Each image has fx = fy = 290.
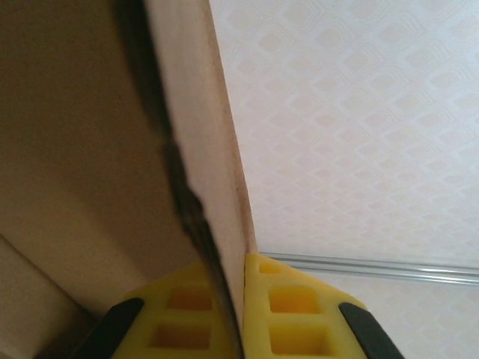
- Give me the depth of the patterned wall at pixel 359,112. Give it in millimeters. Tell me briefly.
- Its depth is about 423 mm.
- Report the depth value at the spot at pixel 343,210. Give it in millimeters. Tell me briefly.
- Approximately 624 mm.
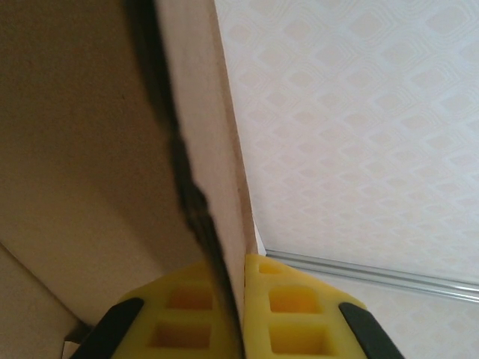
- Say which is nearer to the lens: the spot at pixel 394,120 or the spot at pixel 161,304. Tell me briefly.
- The spot at pixel 161,304, by the look of it.
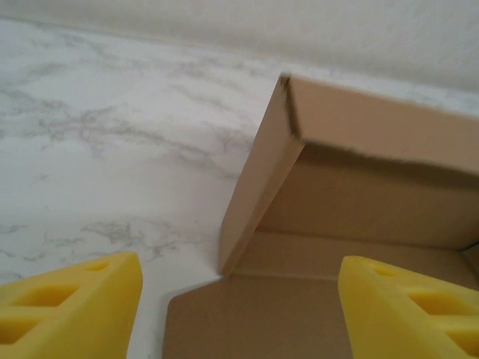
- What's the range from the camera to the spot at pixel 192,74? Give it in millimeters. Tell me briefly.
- I'd estimate 426 mm.
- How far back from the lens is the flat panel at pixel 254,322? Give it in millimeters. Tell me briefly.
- Around 224 mm.
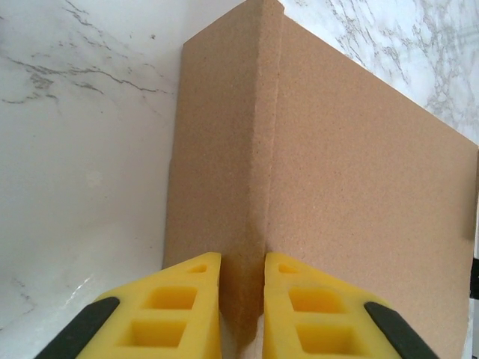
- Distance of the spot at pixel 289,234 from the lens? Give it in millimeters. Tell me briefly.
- The camera is 103 mm from the spot at pixel 289,234.
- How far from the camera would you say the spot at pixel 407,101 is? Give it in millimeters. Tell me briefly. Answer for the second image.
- It's 352 mm away.
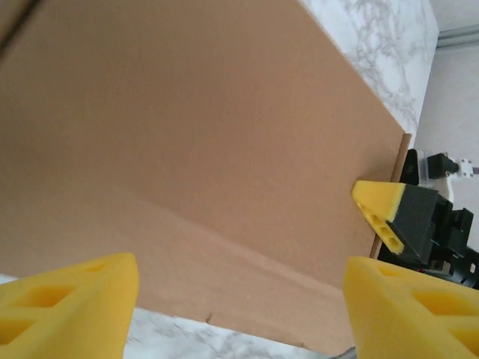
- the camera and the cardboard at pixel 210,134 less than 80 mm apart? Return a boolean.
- false
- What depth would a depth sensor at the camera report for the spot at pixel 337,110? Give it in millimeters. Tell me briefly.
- Maybe 214 mm.
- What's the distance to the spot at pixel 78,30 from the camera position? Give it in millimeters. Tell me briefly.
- That's 114 mm.
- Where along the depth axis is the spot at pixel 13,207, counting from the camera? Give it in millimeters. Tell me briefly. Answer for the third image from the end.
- The depth is 239 mm.
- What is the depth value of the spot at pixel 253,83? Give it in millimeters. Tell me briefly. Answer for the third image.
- It's 451 mm away.
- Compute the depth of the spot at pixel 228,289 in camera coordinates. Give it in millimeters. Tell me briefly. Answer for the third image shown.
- The camera is 236 mm from the spot at pixel 228,289.
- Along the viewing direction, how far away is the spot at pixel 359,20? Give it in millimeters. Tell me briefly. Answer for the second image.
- The depth is 298 mm.
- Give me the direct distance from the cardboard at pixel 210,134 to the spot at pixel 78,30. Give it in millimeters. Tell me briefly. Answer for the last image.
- Roughly 72 mm.
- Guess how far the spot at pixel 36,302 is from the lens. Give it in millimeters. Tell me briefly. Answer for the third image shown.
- Depth: 69 mm.
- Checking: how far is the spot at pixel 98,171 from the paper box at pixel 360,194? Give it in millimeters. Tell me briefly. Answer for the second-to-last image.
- It's about 108 mm.
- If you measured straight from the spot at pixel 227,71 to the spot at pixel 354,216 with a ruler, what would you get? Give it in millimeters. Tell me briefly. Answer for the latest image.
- Approximately 154 mm.
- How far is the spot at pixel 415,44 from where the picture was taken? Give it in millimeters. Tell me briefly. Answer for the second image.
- About 299 mm.
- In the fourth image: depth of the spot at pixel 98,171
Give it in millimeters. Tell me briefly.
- Close to 104 mm.
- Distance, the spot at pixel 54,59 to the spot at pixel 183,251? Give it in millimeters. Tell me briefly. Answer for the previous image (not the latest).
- Roughly 78 mm.
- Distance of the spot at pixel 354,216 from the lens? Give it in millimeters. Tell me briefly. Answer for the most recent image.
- Its depth is about 235 mm.
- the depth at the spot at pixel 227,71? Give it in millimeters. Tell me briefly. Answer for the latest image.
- Close to 157 mm.
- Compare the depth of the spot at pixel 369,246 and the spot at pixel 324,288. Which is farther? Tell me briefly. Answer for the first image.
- The spot at pixel 369,246 is the more distant one.
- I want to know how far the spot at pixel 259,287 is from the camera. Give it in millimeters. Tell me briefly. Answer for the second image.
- Depth: 70 mm.
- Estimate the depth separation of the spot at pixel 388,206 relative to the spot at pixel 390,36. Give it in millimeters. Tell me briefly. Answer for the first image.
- 246 mm more distance.
